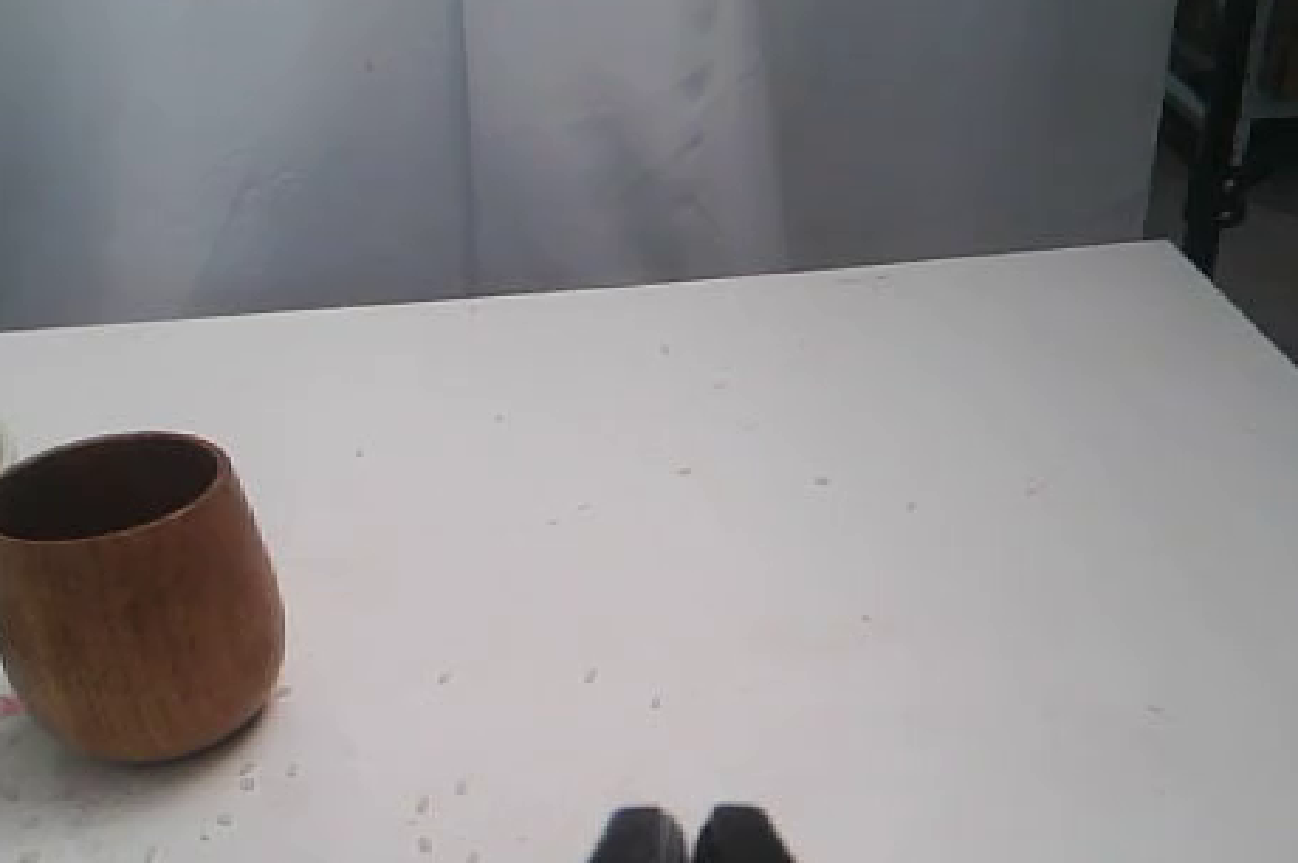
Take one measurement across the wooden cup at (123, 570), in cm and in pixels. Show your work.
Physical size ≈ 9.4 cm
Edge pixels: (86, 441), (177, 758)
Size in the image = √((177 - 86)² + (758 - 441)²) = 330 px
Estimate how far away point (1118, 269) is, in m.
0.668
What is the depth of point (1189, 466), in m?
0.515
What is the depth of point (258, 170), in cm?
81.6
